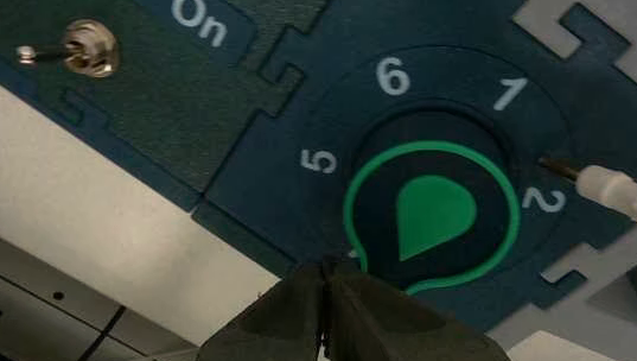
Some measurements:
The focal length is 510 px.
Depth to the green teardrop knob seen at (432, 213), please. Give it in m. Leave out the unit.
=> 0.124
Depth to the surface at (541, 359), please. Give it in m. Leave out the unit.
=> 0.272
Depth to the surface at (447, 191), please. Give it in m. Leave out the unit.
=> 0.121
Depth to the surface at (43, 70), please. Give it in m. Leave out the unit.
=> 0.152
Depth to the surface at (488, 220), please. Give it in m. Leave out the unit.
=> 0.123
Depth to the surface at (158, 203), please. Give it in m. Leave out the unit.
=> 0.277
